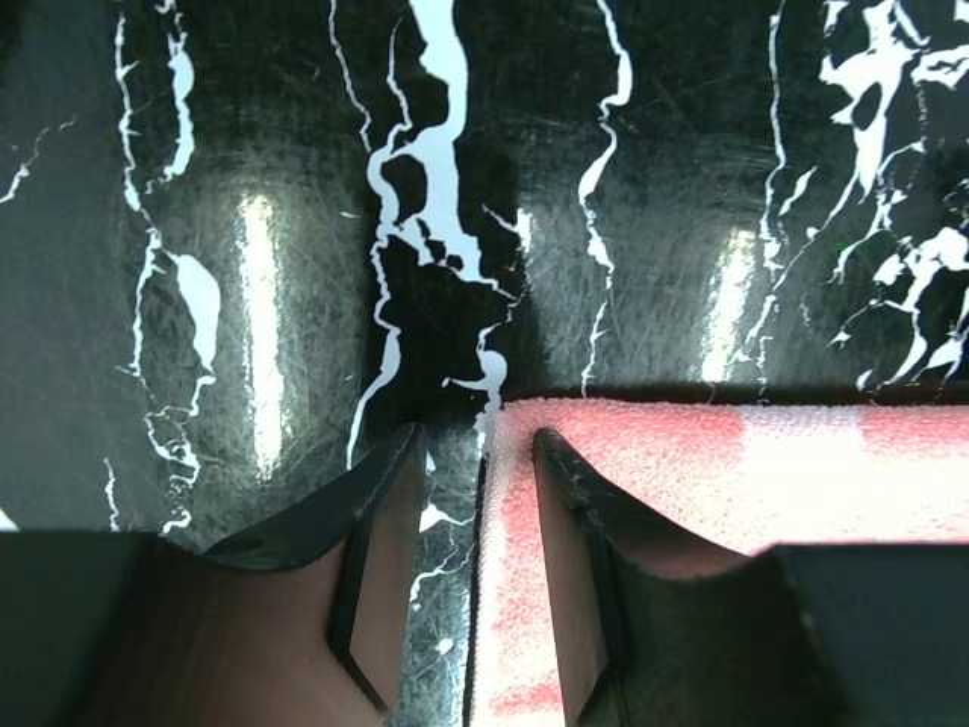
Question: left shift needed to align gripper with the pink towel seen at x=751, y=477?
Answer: No.

